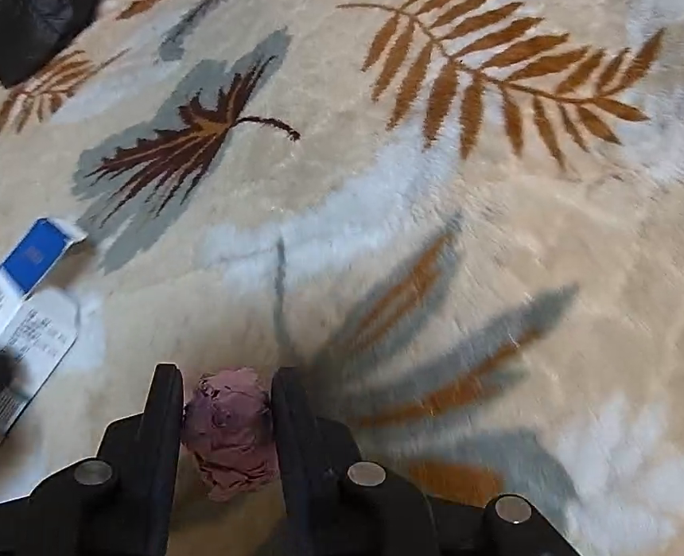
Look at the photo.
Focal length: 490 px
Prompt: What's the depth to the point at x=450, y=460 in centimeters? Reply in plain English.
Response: In this image, the depth of the point at x=450, y=460 is roughly 14.2 cm.

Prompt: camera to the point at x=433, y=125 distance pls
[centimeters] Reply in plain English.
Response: The distance from the camera to the point at x=433, y=125 comes out to 20.0 cm.

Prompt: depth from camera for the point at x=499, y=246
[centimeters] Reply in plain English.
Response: From where the picture was taken, the point at x=499, y=246 is about 16.8 cm away.

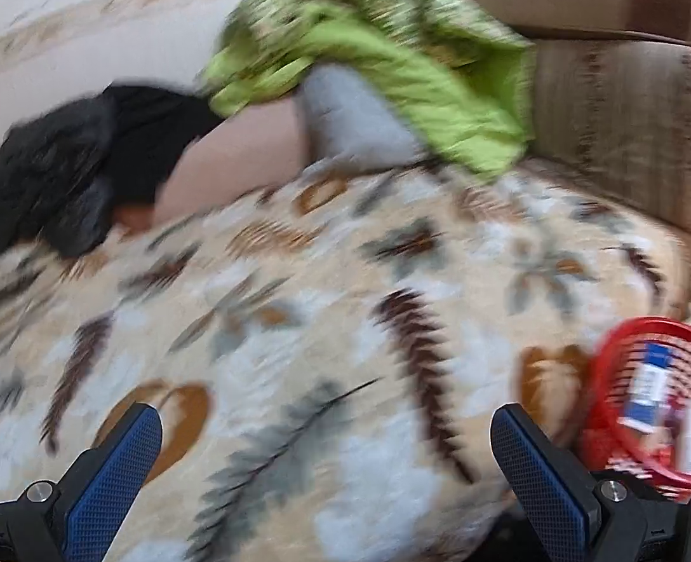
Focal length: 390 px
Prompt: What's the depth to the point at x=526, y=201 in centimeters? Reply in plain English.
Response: In this image, the depth of the point at x=526, y=201 is roughly 60.2 cm.

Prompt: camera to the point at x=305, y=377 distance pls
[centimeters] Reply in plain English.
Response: The distance from the camera to the point at x=305, y=377 comes out to 34.5 cm.

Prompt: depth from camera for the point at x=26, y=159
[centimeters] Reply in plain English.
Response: From where the picture was taken, the point at x=26, y=159 is about 59.0 cm away.

